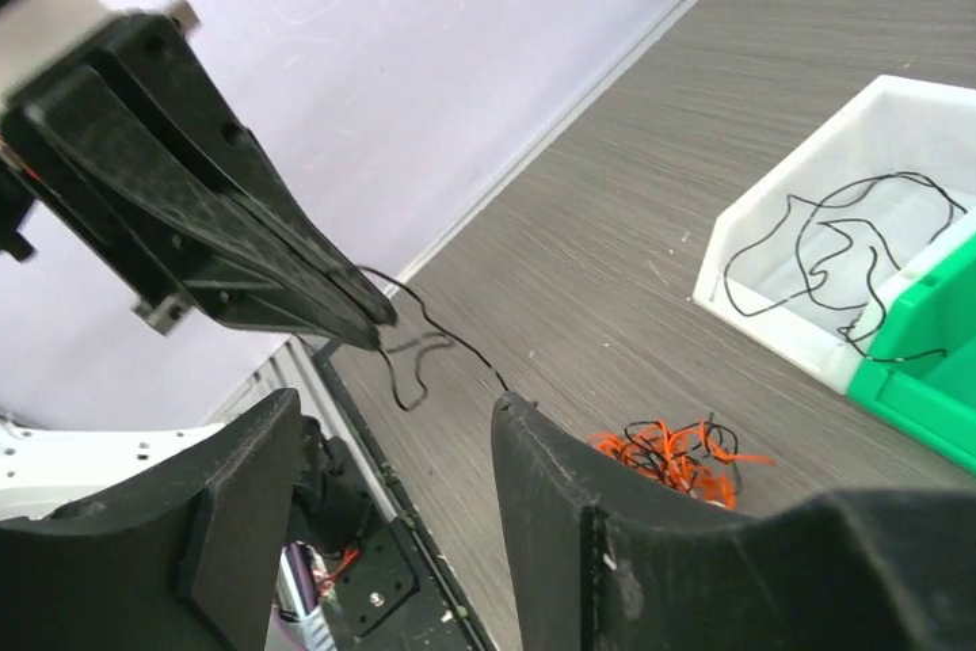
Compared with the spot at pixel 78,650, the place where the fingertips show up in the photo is higher.
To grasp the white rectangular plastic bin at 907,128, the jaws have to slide right.
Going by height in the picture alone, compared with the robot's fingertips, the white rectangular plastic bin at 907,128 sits higher.
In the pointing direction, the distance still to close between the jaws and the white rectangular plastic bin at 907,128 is 10.5 inches.
